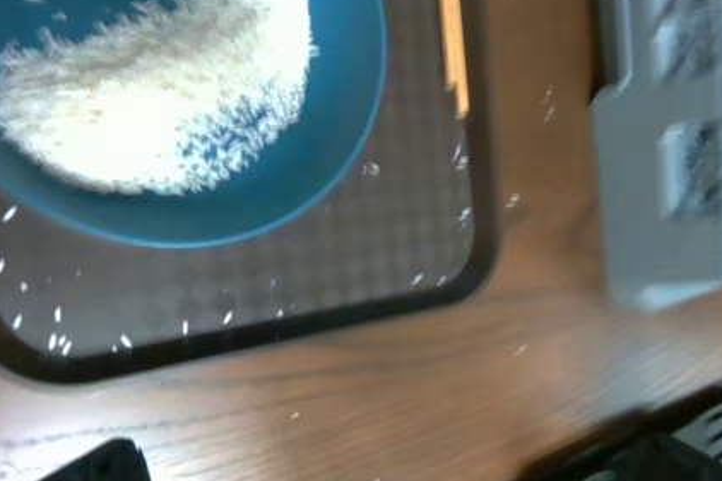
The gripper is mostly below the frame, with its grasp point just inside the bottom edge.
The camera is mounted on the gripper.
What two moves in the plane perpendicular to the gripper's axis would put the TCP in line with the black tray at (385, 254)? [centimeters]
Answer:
Move the gripper 0.2 cm right and 7.0 cm down.
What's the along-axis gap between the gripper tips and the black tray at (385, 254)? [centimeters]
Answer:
Something like 24.2 cm.
